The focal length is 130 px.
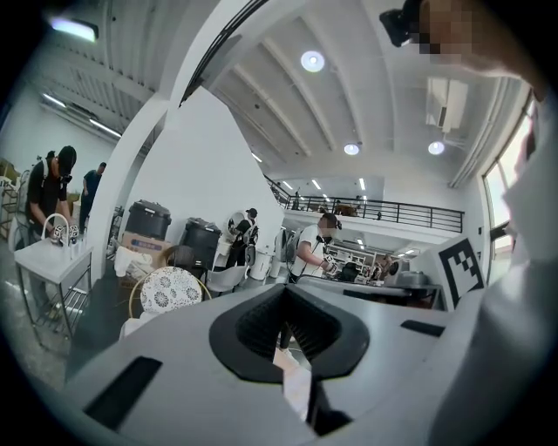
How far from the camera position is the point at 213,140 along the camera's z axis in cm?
230.8

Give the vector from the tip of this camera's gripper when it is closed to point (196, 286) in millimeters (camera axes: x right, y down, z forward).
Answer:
(-605, 405, 675)

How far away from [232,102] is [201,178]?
15.317 feet

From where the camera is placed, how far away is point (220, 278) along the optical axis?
1.257 meters

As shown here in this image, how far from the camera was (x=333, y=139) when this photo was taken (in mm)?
5362

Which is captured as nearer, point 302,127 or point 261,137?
point 302,127

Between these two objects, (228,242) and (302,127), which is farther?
(302,127)

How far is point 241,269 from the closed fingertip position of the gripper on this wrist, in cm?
140.4

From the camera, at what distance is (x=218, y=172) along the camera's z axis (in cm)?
254.3

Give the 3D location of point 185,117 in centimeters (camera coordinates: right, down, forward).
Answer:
(-181.6, -198.8, 177.3)

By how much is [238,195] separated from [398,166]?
6315mm

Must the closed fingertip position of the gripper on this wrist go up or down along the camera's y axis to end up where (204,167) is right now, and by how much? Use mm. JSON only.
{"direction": "up", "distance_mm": 1125}

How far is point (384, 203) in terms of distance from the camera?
449.0 cm

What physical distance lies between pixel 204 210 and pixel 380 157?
273.51 inches

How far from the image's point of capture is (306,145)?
6160mm

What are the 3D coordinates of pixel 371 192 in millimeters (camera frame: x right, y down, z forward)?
(4766, -1555, 6053)

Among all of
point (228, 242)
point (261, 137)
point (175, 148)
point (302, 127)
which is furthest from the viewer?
point (261, 137)

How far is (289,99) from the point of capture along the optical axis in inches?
157.39

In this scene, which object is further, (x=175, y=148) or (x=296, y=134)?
(x=296, y=134)

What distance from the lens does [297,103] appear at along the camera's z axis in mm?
4068

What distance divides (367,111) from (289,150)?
4.269 meters

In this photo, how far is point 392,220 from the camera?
13.532 ft

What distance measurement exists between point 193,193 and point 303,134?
563.4cm

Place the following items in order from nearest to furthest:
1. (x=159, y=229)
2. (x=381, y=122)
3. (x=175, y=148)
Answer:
(x=159, y=229) < (x=175, y=148) < (x=381, y=122)

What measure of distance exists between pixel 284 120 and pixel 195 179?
4772mm

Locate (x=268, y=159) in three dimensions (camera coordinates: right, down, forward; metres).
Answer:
(-0.818, -3.911, 7.854)

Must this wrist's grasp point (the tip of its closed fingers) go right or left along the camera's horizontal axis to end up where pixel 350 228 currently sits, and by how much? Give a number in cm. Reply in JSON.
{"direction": "right", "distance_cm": 269.1}
